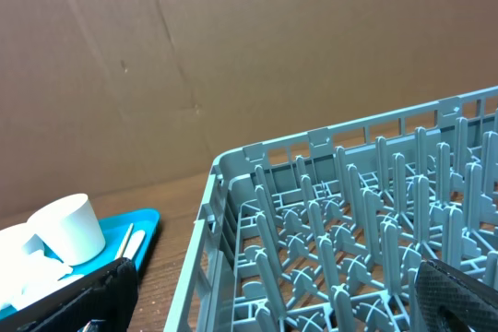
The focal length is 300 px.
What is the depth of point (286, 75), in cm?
56.6
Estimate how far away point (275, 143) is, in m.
0.426
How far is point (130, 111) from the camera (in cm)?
58.7
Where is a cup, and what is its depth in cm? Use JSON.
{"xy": [63, 222], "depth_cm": 38.8}
